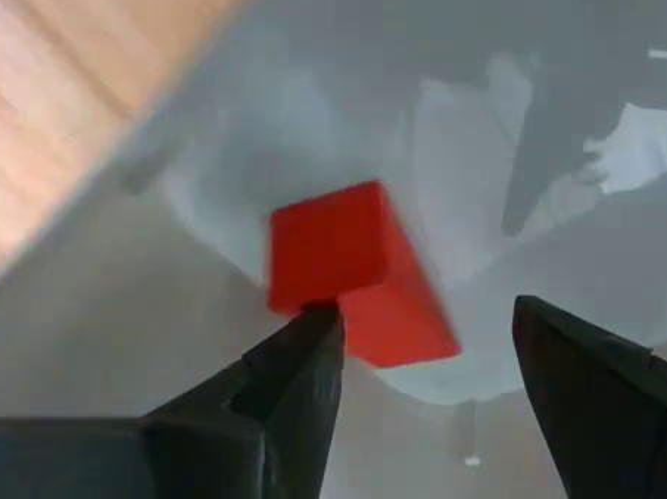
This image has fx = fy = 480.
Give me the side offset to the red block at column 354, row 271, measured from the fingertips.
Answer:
Maybe 0.019 metres left.
